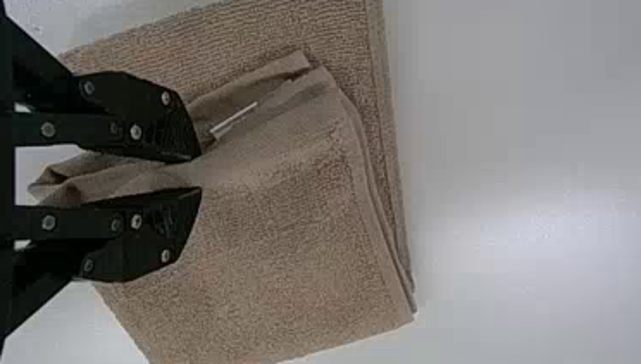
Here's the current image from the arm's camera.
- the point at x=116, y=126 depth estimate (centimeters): 14.3
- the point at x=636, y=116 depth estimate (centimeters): 24.1
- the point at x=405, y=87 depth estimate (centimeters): 22.4
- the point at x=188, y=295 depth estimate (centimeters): 23.2
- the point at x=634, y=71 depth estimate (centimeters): 22.9
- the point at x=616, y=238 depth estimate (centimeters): 27.8
